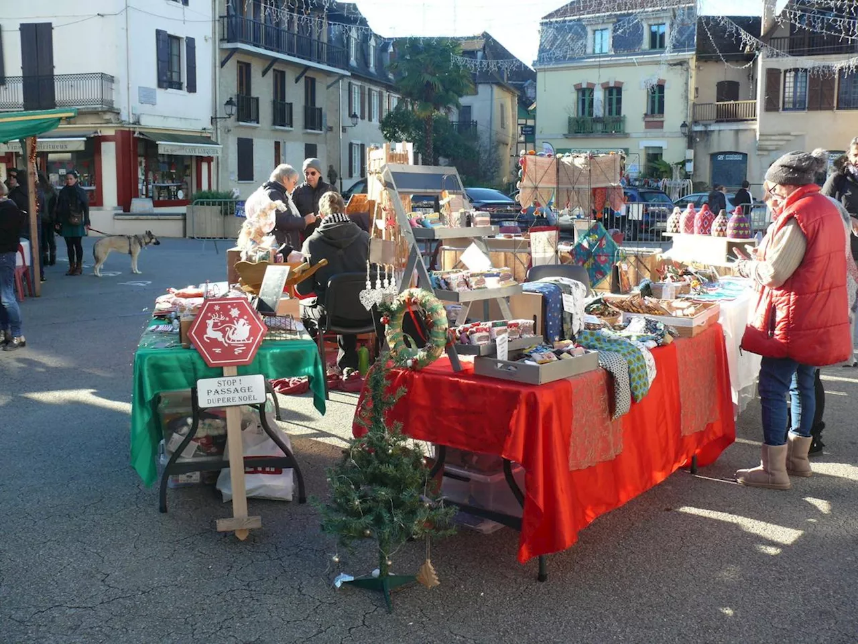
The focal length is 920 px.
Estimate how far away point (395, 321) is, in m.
3.939
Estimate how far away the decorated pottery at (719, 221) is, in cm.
794.5
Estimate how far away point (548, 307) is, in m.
4.324
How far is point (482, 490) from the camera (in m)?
4.219
